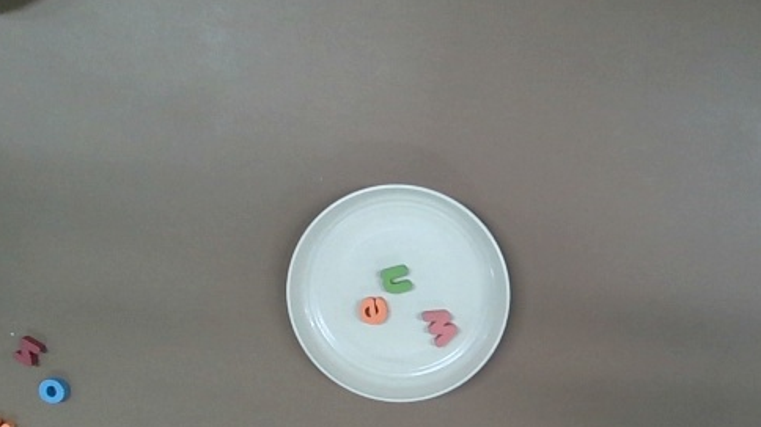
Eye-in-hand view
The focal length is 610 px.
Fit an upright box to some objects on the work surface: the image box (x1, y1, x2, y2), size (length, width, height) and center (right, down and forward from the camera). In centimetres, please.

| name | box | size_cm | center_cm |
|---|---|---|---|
| white plate | [286, 185, 509, 402] | [19.4, 19.4, 2.0] | [1.6, 7.5, 55.3] |

